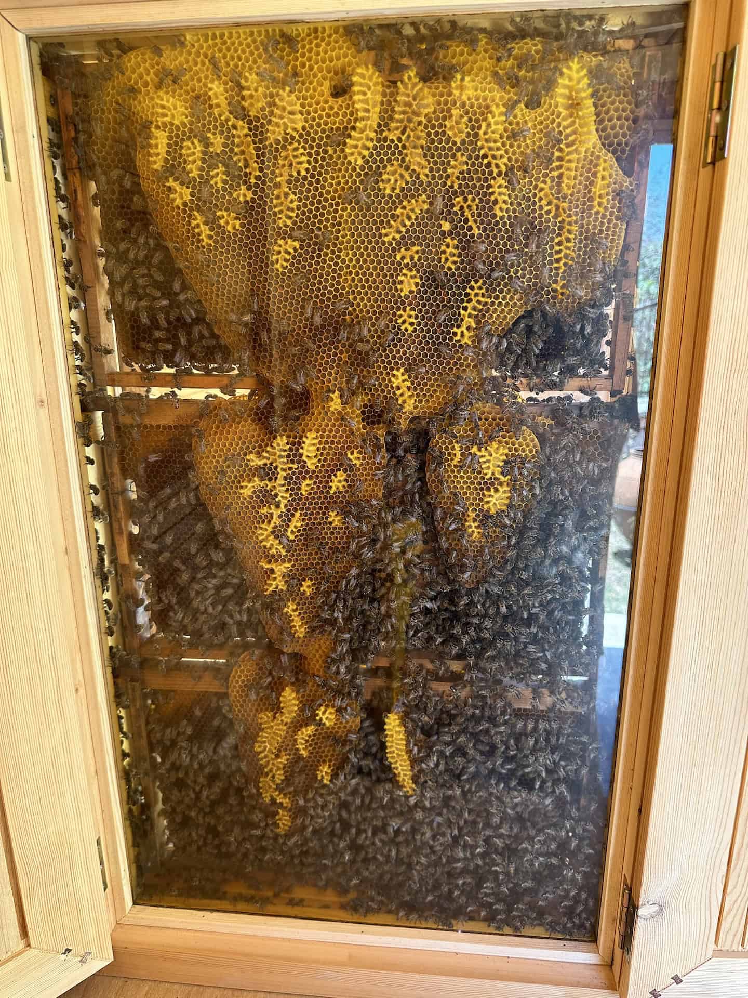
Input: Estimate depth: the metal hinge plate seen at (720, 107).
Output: 32.4 centimeters, roughly.
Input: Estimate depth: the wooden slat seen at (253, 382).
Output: 41.2 centimeters, roughly.
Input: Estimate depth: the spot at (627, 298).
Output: 37.5 centimeters, roughly.
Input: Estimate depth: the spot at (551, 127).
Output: 36.4 centimeters, roughly.
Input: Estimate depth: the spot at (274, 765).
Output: 46.4 centimeters, roughly.
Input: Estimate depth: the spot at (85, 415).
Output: 41.2 centimeters, roughly.
